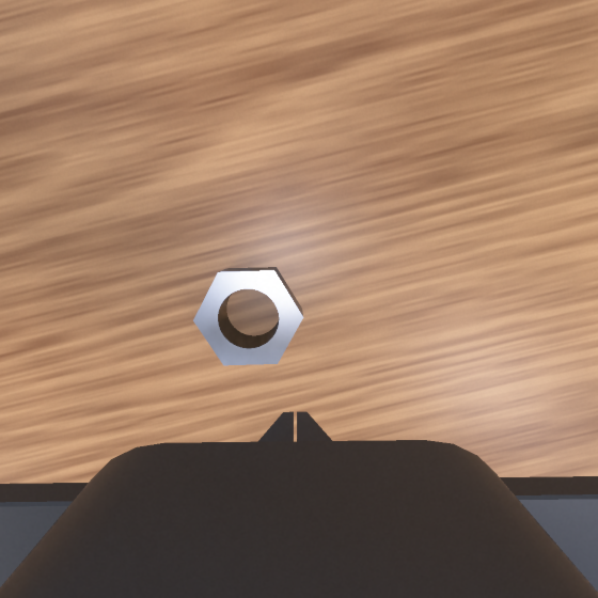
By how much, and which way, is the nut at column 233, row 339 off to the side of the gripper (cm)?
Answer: left: 2.6
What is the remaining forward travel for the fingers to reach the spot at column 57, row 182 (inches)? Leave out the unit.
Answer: 2.1
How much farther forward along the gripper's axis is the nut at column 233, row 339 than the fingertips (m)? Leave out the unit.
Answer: 0.040
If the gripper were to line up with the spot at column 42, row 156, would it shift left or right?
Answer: left
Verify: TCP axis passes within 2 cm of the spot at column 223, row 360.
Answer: No
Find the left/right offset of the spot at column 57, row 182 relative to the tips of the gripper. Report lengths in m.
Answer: left: 0.102
